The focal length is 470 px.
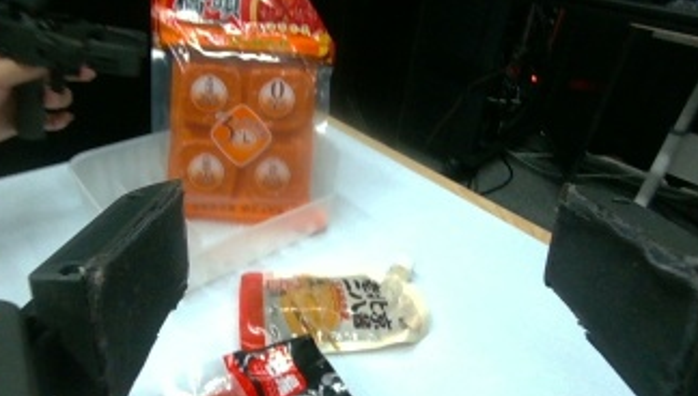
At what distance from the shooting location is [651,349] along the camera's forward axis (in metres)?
0.075

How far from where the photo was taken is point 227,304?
407 millimetres

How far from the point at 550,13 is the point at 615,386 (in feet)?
6.205

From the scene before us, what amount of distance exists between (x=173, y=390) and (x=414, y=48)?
149.9 centimetres

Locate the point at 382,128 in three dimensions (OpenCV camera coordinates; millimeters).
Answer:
(126, -273, 1825)

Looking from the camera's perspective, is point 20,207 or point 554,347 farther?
point 20,207

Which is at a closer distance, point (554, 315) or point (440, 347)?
point (440, 347)

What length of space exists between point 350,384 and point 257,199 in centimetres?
21.4

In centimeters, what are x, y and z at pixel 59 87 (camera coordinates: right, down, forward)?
(-26.2, -10.0, 40.3)

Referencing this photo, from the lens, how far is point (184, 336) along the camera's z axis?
0.375 meters

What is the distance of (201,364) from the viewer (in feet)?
1.164

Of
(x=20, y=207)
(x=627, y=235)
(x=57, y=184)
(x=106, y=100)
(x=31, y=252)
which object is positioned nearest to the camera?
(x=627, y=235)

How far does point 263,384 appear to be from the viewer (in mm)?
334

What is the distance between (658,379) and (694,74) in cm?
208.3

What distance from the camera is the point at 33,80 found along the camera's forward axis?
1.276 ft

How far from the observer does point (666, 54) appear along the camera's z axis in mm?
1748

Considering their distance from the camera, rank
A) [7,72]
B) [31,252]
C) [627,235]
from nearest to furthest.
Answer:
[627,235]
[7,72]
[31,252]

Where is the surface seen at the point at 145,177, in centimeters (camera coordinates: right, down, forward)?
(-21.1, -2.1, 47.1)

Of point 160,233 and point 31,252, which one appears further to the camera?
point 31,252

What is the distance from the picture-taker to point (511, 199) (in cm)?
182.6

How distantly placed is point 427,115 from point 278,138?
1395 mm

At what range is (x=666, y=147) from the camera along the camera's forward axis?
1515 mm

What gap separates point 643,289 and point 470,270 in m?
0.419
